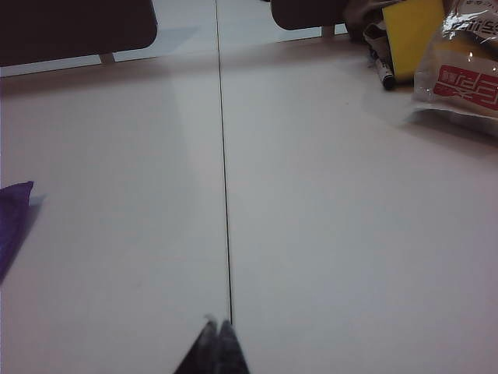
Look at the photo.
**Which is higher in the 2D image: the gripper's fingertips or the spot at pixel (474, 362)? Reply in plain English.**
In the 2D image, the gripper's fingertips appear higher than the spot at pixel (474, 362).

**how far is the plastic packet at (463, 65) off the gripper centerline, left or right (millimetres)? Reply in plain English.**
With respect to the gripper tips, the lateral displacement of the plastic packet at (463, 65) is 202 mm to the right.

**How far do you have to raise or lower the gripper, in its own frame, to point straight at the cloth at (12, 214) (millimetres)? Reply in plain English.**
The TCP, moving up or down in the end effector's frame to center on the cloth at (12, 214), needs to go 104 mm down.

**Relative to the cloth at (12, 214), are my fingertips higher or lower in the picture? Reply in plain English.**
In the picture, the fingertips appear lower than the cloth at (12, 214).

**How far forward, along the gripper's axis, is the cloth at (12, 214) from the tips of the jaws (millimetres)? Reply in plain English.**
Ignoring sideways offset, the cloth at (12, 214) is ahead of the fingertips along the gripper's axis by 188 mm.

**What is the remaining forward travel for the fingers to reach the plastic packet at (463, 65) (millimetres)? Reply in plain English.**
The fingertips would draw level with the plastic packet at (463, 65) after a forward move of 289 mm.

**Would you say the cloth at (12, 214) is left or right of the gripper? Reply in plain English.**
Compared with the jaws, the cloth at (12, 214) is off to the left.

